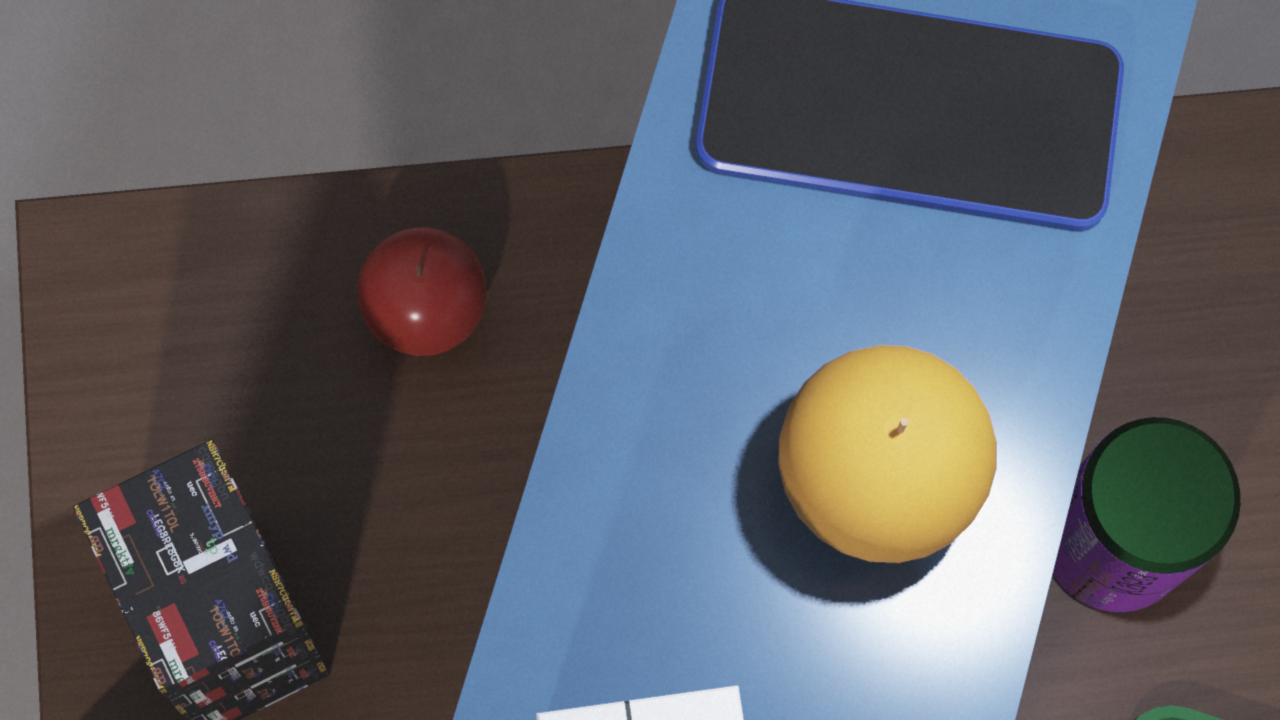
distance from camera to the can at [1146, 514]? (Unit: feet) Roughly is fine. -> Roughly 4 ft
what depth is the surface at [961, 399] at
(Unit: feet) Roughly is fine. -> Roughly 3 ft
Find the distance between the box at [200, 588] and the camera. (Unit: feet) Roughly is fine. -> Roughly 4 ft
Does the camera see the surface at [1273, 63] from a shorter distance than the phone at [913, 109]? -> No
